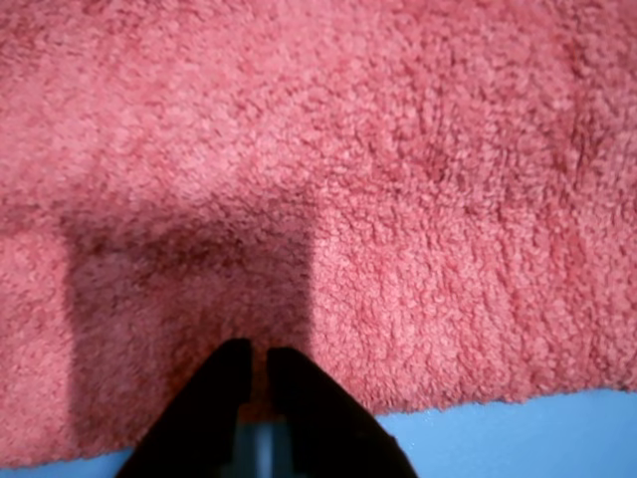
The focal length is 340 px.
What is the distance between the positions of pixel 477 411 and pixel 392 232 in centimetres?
4.5

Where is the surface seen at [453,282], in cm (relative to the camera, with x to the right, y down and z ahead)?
(3.4, 0.4, 7.2)

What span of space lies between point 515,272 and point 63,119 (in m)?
0.096

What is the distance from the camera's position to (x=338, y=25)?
6.4 cm

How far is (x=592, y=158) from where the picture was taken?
0.062m

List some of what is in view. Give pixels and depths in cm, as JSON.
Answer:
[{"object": "blanket", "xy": [329, 178], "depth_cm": 6.8}]

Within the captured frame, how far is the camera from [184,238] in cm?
7.1

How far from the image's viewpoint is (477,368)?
0.072 metres

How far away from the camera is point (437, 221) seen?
7.1 cm

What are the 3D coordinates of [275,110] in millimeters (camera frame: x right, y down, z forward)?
(-3, -29, 65)

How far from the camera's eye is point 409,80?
6.2 cm

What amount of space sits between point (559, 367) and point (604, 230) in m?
0.029

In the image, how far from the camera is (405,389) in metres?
0.074

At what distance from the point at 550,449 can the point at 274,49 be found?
0.104 m

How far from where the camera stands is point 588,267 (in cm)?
6.8
